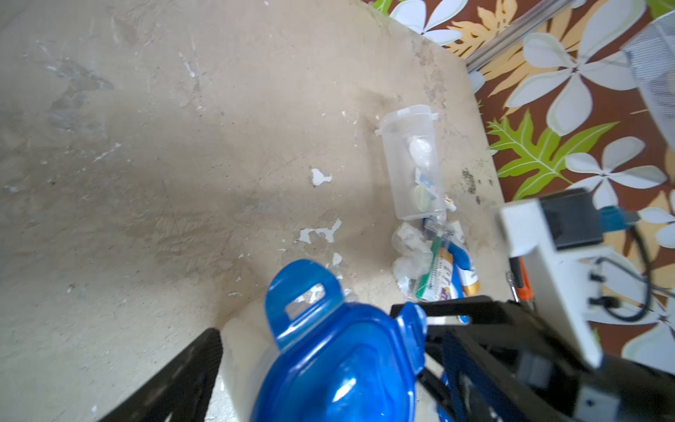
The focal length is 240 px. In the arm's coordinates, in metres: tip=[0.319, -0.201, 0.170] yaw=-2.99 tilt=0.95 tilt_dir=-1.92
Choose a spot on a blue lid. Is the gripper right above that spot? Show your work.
Blue lid: pixel (376, 347)
Where the gripper would land: (241, 315)
Offset right in the image ~ 0.029 m
Offset up in the image ~ -0.007 m
Image right, in the arm's axes = (cos(yaw), sin(yaw)) = (cos(-2.99), sin(-2.99)) = (-0.989, -0.151)
Image up, in the arm's axes = (-sin(yaw), cos(yaw)) = (0.151, -0.989)
Move = offset right * image right + offset up * image up = 0.029 * (-0.989, -0.151) + (-0.007) * (0.151, -0.989) = (-0.030, 0.003) m
Goal = tip + move = (0.319, -0.201) + (-0.030, 0.003) = (0.289, -0.198) m
Distance to move = sqrt((-0.030)**2 + 0.003**2) = 0.030 m
Lined up (within 0.02 m)? 0.030 >= 0.02, so no
